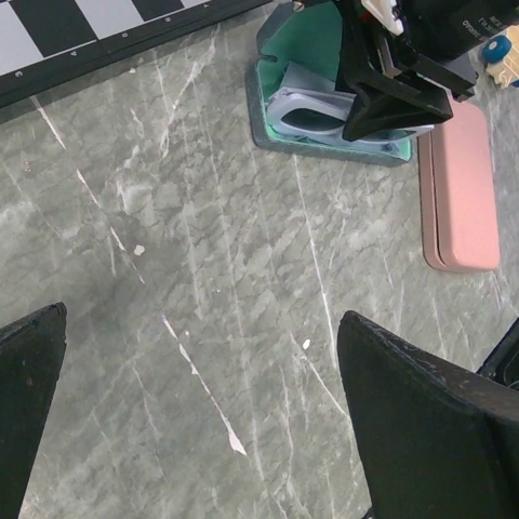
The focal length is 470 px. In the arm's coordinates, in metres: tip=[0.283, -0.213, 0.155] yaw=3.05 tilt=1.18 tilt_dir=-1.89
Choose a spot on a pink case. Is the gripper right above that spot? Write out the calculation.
Pink case: pixel (454, 148)
Where the gripper would land: (92, 342)
Offset right in the picture ≈ 0.303 m
Offset up in the picture ≈ 0.184 m
Picture right, in the arm's axes = (cos(yaw), sin(yaw)) = (cos(3.05), sin(3.05)) = (-0.996, 0.091)
Picture up, in the arm's axes = (-sin(yaw), cos(yaw)) = (-0.091, -0.996)
Move = offset right × picture right + offset up × picture up = 0.303 × (-0.996, 0.091) + 0.184 × (-0.091, -0.996) = (-0.319, -0.156) m
Goal = tip + move = (0.283, -0.213) + (-0.319, -0.156) = (-0.036, -0.369) m
Distance to move = √((-0.319)² + (-0.156)²) = 0.355 m
Lined up (within 0.02 m)? 0.355 ≥ 0.02, so no
